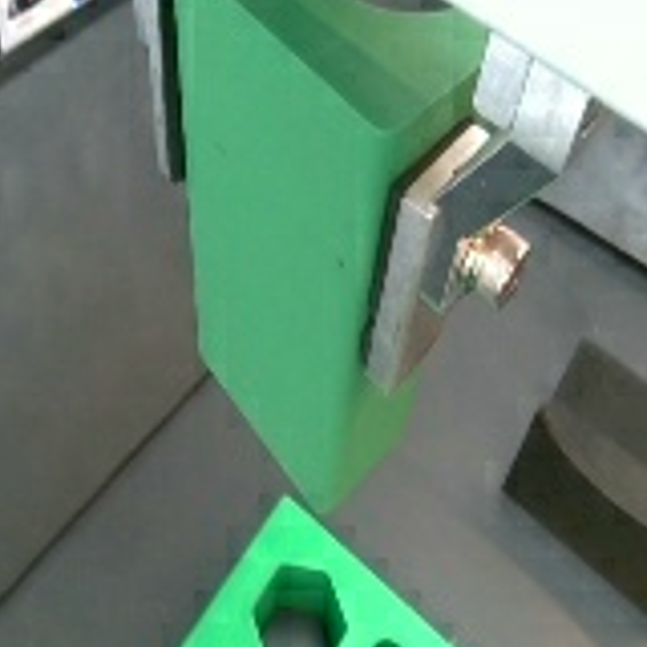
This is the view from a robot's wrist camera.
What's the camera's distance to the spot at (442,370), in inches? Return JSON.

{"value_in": 20.5}

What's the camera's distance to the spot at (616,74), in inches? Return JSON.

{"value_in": 2.9}

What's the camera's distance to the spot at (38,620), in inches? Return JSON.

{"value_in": 15.3}

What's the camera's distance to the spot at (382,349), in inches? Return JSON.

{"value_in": 5.7}

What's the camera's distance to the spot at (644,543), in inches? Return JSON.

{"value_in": 15.9}

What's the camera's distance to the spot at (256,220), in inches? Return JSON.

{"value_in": 6.1}

